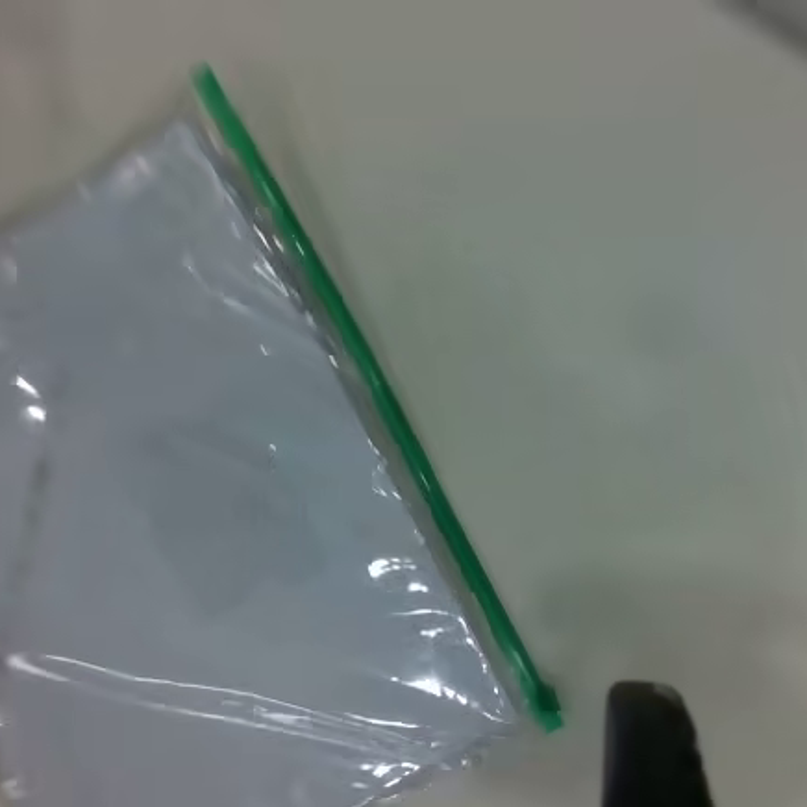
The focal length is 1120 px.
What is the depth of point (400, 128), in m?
0.52
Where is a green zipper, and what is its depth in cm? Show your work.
Pixel: (541, 695)
Opposite edges: (199, 67), (558, 727)
Apparent size = sqrt((558 - 199)^2 + (727 - 67)^2) = 751 px
Actual size: about 34.3 cm
Distance from the camera = focal length * actual size / apparent size = 1120 * 34.3 / 751 = 51.2 cm
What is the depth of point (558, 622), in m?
0.50
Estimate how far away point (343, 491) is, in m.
0.51
